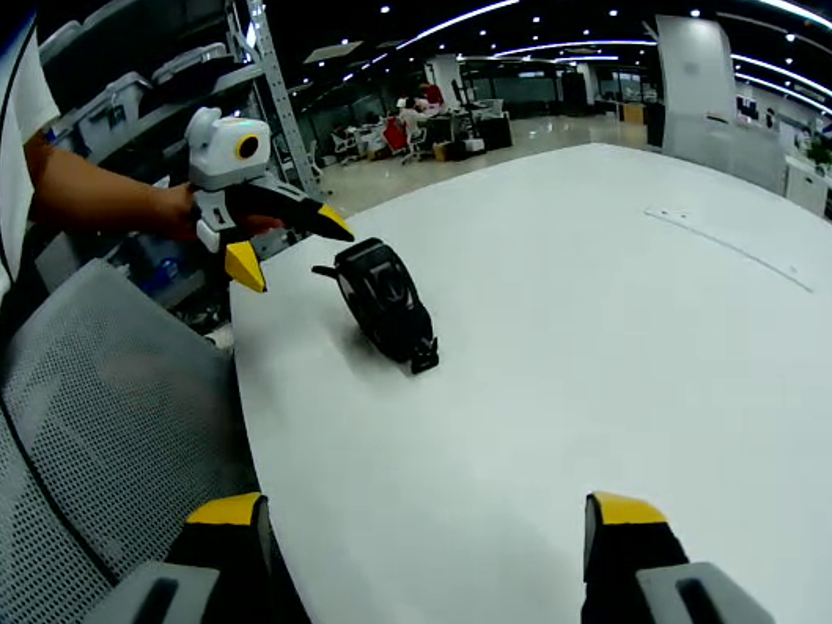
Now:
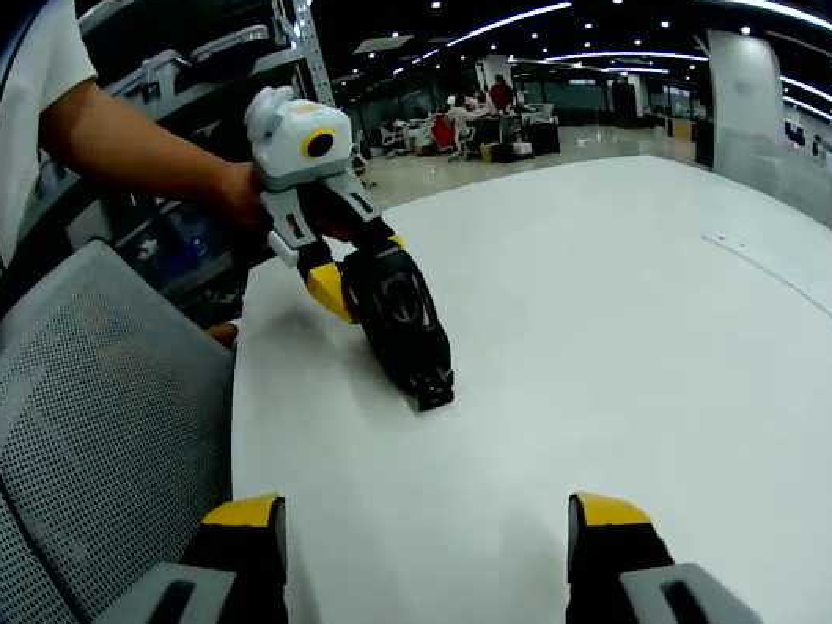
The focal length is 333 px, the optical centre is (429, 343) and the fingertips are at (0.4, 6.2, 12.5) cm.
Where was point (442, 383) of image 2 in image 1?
[429, 349]
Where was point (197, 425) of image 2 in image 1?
[210, 421]
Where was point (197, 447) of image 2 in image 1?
[213, 440]
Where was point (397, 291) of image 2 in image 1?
[386, 277]
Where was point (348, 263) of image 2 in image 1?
[340, 258]
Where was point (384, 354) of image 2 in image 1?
[377, 331]
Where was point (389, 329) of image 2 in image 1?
[381, 308]
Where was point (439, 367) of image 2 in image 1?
[424, 337]
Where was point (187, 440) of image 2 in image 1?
[205, 435]
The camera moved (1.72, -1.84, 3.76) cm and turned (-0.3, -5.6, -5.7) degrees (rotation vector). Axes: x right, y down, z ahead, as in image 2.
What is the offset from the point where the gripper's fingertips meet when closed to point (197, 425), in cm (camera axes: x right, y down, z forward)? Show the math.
Match in image 1: (210, 421)
Lens distortion: too large to triangulate
Depth by eye ≈ 21.4 cm
Right of the camera ≈ -18.6 cm
Down from the camera ≈ 6.5 cm
Offset = (right, down, depth) − fingertips = (-18.6, 6.5, 21.4) − (0.4, 6.2, 12.5) = (-19.0, 0.3, 8.9) cm
Between the fingers? no
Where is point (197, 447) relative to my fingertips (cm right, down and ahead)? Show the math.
Match in image 1: (213, 440)
Lens distortion: too large to triangulate
Depth by eye ≈ 20.0 cm
Right of the camera ≈ -17.7 cm
Down from the camera ≈ 7.9 cm
Offset = (right, down, depth) − fingertips = (-17.7, 7.9, 20.0) − (0.4, 6.2, 12.5) = (-18.1, 1.7, 7.5) cm
Between the fingers? no
